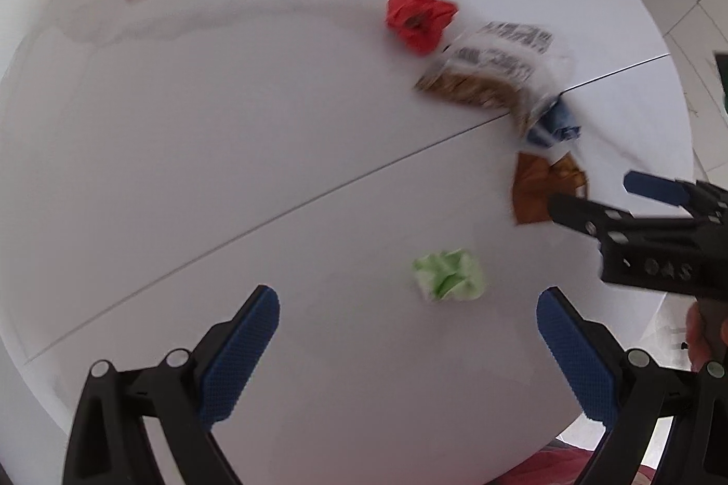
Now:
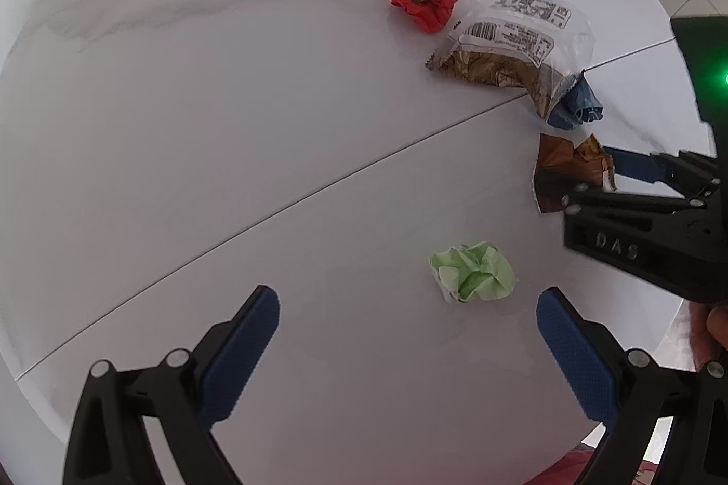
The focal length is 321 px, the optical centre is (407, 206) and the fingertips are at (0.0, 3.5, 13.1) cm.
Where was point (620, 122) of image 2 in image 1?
[599, 140]
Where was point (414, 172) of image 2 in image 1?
[401, 185]
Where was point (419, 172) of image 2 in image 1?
[405, 185]
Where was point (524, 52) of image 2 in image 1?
[505, 76]
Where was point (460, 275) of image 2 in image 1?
[437, 277]
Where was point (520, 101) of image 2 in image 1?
[502, 121]
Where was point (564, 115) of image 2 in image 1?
[543, 133]
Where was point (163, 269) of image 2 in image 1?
[169, 268]
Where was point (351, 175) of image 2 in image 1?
[343, 186]
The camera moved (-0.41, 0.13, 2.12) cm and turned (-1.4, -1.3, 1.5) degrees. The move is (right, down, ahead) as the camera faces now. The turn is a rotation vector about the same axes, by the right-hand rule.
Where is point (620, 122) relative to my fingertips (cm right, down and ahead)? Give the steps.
In image 1: (599, 140)
Lens distortion: too large to triangulate
Estimated depth ≈ 22.8 cm
Right of the camera ≈ 18.6 cm
Down from the camera ≈ -7.3 cm
From the fingertips = (right, down, depth) - fingertips = (18.6, -7.3, 22.8) - (0.0, 3.5, 13.1) = (18.6, -10.8, 9.7) cm
Between the fingers? no
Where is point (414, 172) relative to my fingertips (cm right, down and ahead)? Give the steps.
In image 1: (401, 185)
Lens distortion: small
Without the rotation = (401, 185) rotated by (1.4, 1.3, -1.5) degrees = (408, 177)
Shift in x = 408 - 414 = -6 px, too small to triangulate
Estimated depth ≈ 18.9 cm
Right of the camera = (x - centre x) × depth / focal length = (414 - 407) × 18.9 / 321 = 0.4 cm
Down from the camera = (y - centre y) × depth / focal length = (172 - 206) × 18.9 / 321 = -2.0 cm
From the fingertips = (right, down, depth) - fingertips = (0.4, -2.0, 18.9) - (0.0, 3.5, 13.1) = (0.4, -5.5, 5.8) cm
Between the fingers? no
